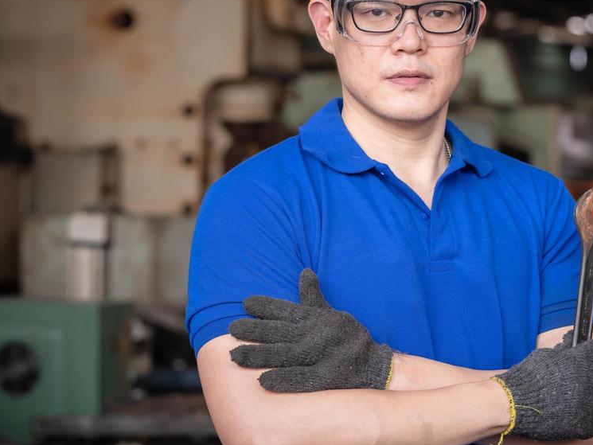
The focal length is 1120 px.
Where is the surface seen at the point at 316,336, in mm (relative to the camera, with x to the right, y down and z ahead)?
(21, 118, 1174)

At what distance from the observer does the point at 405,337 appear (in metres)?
1.28

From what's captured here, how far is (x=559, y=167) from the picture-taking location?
5050 millimetres

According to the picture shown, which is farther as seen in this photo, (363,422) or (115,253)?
(115,253)

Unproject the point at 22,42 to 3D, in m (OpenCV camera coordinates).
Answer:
(-0.90, -0.59, 3.77)

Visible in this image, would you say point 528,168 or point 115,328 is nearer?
point 528,168

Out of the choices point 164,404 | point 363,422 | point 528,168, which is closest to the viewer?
point 363,422

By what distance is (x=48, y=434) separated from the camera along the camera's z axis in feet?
10.0

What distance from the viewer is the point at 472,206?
4.52 ft

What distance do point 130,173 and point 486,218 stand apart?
2.49 meters

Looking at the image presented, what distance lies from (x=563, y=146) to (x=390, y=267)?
158 inches

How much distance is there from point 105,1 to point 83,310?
1.15 m

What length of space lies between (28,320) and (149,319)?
44 cm

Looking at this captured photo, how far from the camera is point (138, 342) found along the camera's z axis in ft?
11.2

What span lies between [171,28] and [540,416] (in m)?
2.63

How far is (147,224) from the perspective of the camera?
3.55 meters

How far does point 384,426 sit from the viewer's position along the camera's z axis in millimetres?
1166

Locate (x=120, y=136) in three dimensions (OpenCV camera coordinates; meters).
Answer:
(-0.57, -0.28, 3.71)

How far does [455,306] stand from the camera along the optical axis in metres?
1.32

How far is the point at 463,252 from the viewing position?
52.3 inches

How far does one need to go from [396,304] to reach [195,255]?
24cm

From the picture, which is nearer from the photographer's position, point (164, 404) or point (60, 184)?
point (164, 404)

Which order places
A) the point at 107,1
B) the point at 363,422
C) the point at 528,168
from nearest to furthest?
the point at 363,422 < the point at 528,168 < the point at 107,1
